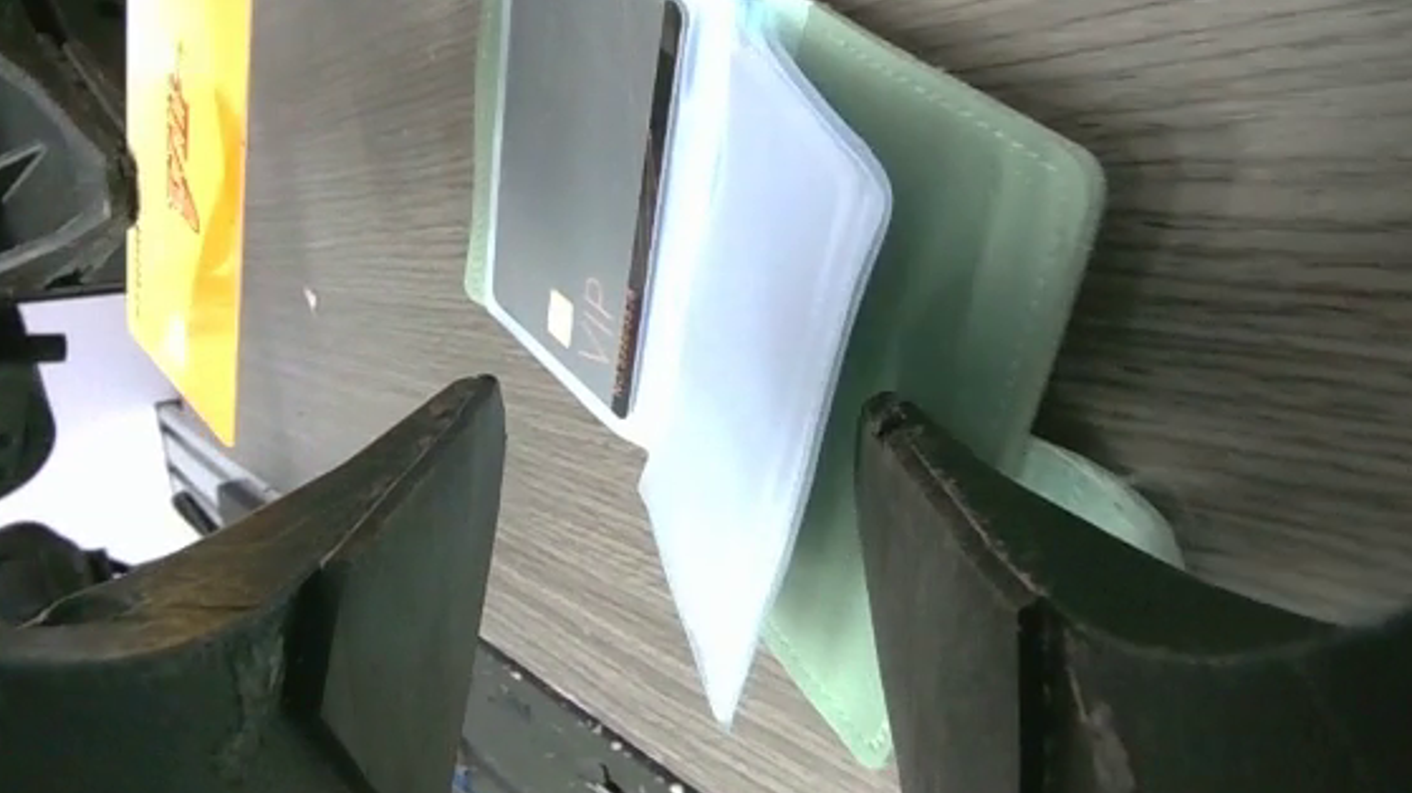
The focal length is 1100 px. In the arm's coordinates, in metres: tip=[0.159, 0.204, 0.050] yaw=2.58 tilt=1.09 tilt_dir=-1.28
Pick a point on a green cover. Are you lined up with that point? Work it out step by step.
Green cover: pixel (996, 183)
Going straight down, the gripper lands at: (744, 398)
Offset right in the image: about 0.029 m
Offset up in the image: about 0.033 m
Image right, in the arm's axes = (cos(yaw), sin(yaw)) = (cos(2.58), sin(2.58)) = (-0.846, 0.533)
Image up, in the arm's axes = (-sin(yaw), cos(yaw)) = (-0.533, -0.846)
Move = offset right * image right + offset up * image up = 0.029 * (-0.846, 0.533) + 0.033 * (-0.533, -0.846) = (-0.042, -0.012) m
New position = tip + move = (0.159, 0.204) + (-0.042, -0.012) = (0.117, 0.192) m
Length of the move = sqrt((-0.042)^2 + (-0.012)^2) = 0.044 m
Lined up (within 0.02 m)? 0.044 >= 0.02, so no
